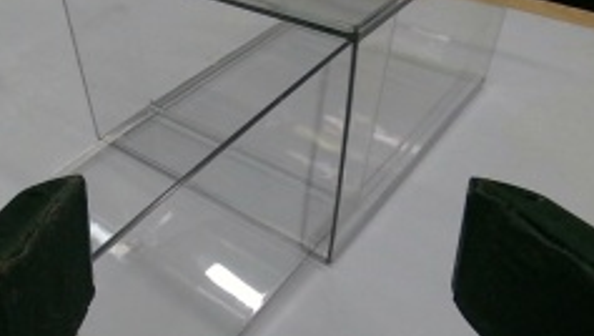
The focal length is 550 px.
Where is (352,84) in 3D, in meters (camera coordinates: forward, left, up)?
(0.180, -0.017, 0.027)

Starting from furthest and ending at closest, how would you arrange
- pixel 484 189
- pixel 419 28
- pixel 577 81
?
pixel 577 81, pixel 419 28, pixel 484 189

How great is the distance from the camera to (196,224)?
260 mm

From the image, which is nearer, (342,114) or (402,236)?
(342,114)

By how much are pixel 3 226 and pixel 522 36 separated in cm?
41.4

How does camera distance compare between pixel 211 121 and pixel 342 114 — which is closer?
pixel 342 114

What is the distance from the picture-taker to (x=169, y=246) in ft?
0.815

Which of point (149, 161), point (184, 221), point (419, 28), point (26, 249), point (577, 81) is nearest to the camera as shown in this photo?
point (26, 249)

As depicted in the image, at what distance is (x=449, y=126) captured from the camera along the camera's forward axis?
32.9cm

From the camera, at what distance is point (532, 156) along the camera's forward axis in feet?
1.021

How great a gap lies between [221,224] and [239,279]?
3.4 cm

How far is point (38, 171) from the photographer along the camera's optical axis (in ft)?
0.930

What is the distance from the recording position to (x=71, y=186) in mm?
87

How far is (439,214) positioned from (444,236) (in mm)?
15

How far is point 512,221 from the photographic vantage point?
0.088 meters

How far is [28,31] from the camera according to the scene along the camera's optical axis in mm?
265

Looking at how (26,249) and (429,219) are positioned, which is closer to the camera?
(26,249)

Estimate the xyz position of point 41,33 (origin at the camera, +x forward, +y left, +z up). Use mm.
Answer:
(273, 133, 70)

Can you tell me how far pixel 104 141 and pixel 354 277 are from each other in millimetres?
162

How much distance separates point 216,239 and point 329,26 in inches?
4.68

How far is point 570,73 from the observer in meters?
0.379

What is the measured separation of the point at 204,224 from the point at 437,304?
0.362 feet

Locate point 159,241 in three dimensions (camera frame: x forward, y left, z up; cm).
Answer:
(25.0, 6.5, -3.5)
